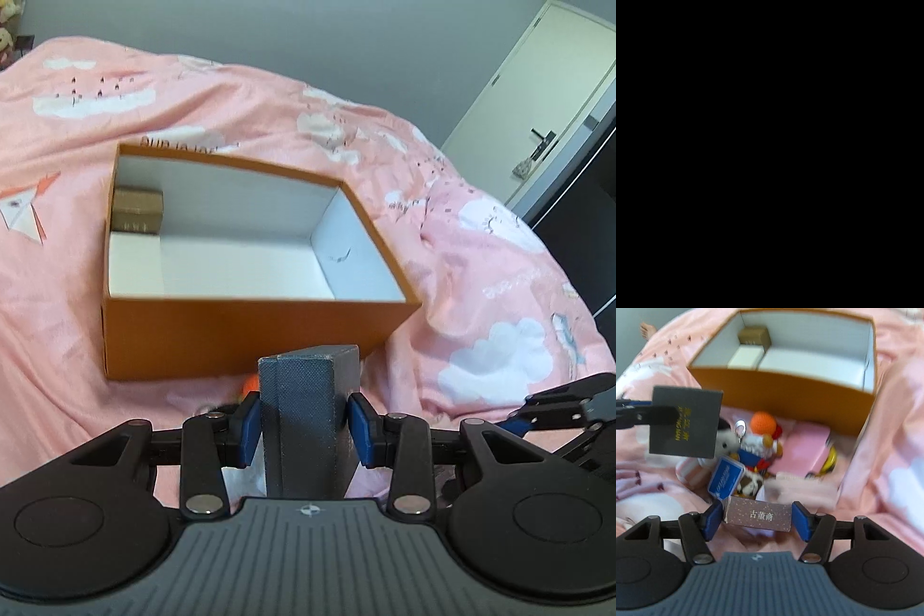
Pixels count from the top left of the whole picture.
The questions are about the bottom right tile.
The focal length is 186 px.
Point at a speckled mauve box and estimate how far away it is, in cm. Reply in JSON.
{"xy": [758, 516], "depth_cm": 13.0}
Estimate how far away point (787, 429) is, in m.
0.31
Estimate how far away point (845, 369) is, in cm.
31.7
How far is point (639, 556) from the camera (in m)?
0.05
